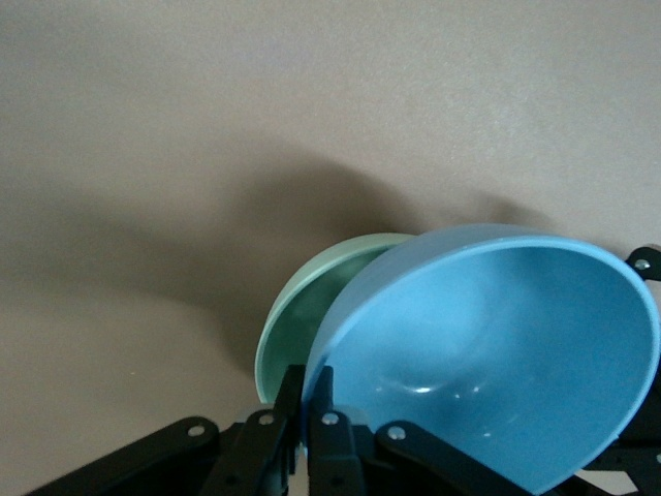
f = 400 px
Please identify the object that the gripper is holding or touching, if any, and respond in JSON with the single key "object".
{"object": "blue bowl"}

What is the Euclidean distance between pixel [556, 367] and the blue bowl at [496, 352]? Use metres. Answer in JSON.
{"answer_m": 0.025}

Compare the depth of pixel [558, 159] and pixel [556, 367]. Which is farther? Answer in JSON.
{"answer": "pixel [558, 159]"}

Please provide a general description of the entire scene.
A light blue bowl is seen tilted in the foreground, with a pale green bowl partly hidden behind it. Black mechanical parts with visible screws extend along the lower edge of the view. The background is a plain beige surface with soft, dark shadows.

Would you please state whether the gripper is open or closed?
The gripper appears to be mostly closed.

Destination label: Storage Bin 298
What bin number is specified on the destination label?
Bin 298

